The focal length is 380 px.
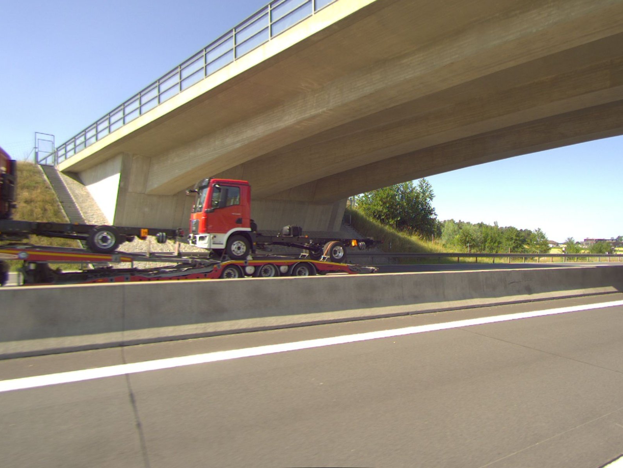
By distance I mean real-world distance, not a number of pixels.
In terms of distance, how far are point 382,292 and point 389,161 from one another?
1826cm

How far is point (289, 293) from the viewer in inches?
258

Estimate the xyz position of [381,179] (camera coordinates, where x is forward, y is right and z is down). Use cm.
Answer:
(2531, 465, -345)

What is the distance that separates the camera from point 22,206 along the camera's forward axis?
10.1m

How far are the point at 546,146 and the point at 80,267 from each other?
2126 centimetres

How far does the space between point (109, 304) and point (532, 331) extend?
638cm

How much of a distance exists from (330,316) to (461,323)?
231 cm

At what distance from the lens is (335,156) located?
20.6 meters

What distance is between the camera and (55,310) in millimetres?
5027

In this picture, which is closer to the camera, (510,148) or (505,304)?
(505,304)

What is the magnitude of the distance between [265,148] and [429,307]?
12.4 meters

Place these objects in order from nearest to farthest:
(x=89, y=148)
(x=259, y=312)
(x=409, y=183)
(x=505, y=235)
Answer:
(x=259, y=312) → (x=89, y=148) → (x=409, y=183) → (x=505, y=235)

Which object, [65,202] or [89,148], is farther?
[89,148]

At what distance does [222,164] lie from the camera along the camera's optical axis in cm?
2021

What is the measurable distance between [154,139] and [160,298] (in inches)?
687

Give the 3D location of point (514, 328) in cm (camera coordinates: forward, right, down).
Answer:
(620, 338, 151)

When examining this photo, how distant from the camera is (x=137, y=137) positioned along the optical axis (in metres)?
20.8

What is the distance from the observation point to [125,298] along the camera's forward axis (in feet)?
17.7

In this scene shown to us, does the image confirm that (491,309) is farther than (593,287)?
No

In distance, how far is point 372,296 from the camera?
7.30 meters

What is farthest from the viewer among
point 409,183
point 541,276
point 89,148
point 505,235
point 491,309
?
point 505,235

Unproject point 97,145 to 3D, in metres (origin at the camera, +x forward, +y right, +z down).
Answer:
(22.25, -12.02, -4.77)

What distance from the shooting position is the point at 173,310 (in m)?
5.61
